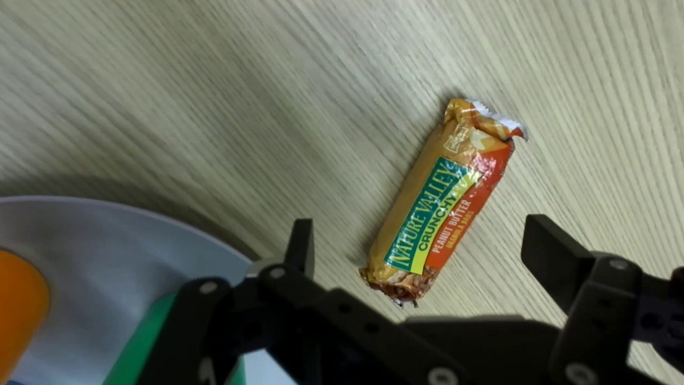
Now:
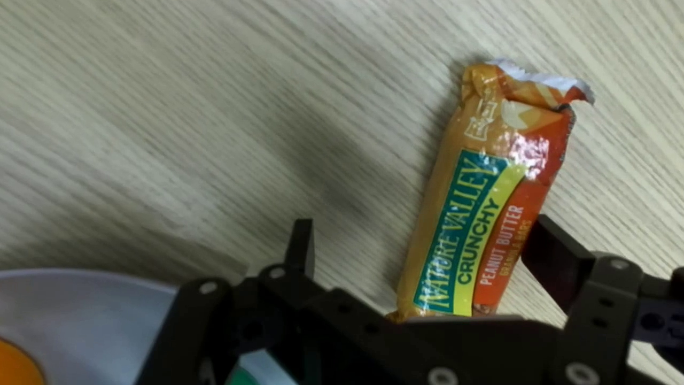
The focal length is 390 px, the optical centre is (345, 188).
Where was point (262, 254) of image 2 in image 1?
[262, 211]
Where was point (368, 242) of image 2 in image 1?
[348, 214]
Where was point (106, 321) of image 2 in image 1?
[120, 250]
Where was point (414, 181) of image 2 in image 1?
[390, 173]
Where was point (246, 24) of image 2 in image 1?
[290, 34]
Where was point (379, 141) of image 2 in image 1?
[369, 138]
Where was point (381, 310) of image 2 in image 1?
[345, 267]
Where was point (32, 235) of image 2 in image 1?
[68, 169]
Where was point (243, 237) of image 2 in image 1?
[251, 195]
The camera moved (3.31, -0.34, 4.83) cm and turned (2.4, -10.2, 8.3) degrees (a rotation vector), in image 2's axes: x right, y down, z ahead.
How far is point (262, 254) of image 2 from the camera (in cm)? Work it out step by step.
In image 1: (262, 211)
Lens distortion: small
Corrected for the turn = (262, 211) rotated by (-2.4, 10.2, -8.3) degrees = (337, 233)
Shift in x = 337 - 262 = 75 px
Pixels from centre = 337 - 345 = -8 px
Depth = (focal length * move right - pixels from centre * move ahead) / shift = (390 * 3.31 - (-8) * 4.83) / 75 = (1290.9 - (-38.64)) / 75 = 1329.54 / 75 = 17.7 cm
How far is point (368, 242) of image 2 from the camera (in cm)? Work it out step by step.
In image 1: (348, 214)
Lens distortion: small
Corrected for the turn = (348, 214) rotated by (-2.4, 10.2, -8.3) degrees = (423, 225)
Shift in x = 423 - 368 = 55 px
Pixels from centre = 423 - 345 = 78 px
Depth = (focal length * move right - pixels from centre * move ahead) / shift = (390 * 3.31 - 78 * 4.83) / 55 = (1290.9 - 376.74) / 55 = 914.16 / 55 = 16.6 cm
